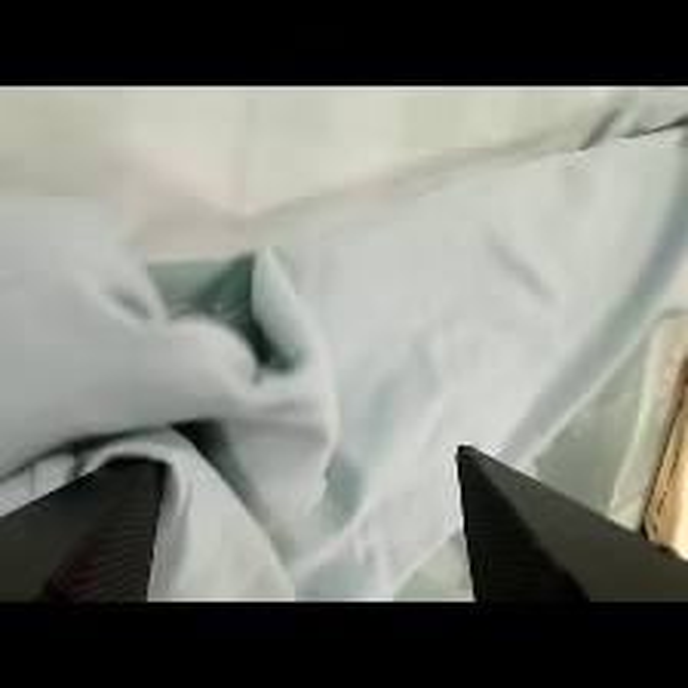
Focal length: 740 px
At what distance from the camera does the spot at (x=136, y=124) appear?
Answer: Approximately 8.3 inches
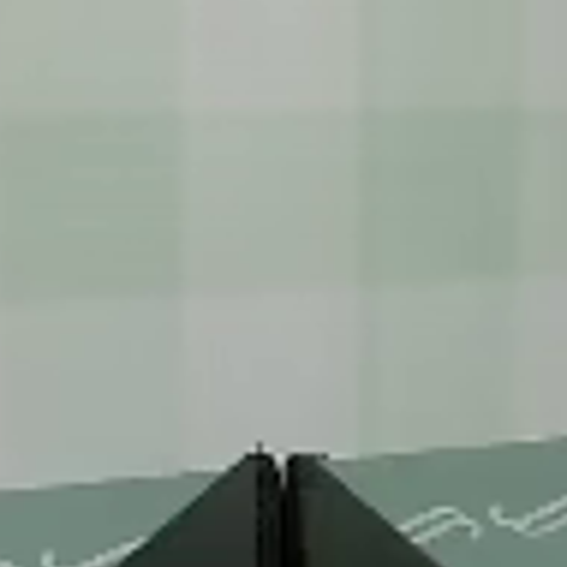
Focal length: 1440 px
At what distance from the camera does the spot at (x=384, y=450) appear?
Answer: Approximately 12.9 inches
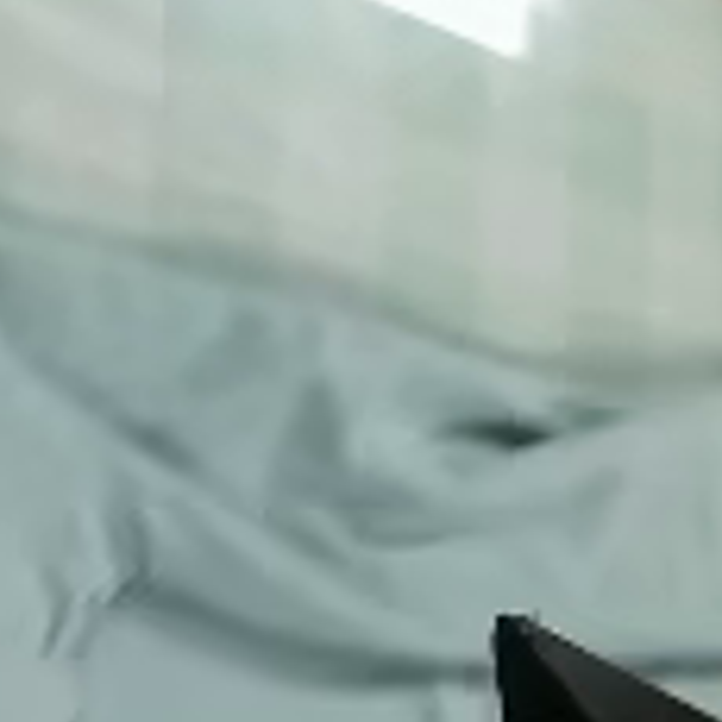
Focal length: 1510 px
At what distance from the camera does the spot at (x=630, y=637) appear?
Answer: Approximately 18.6 inches
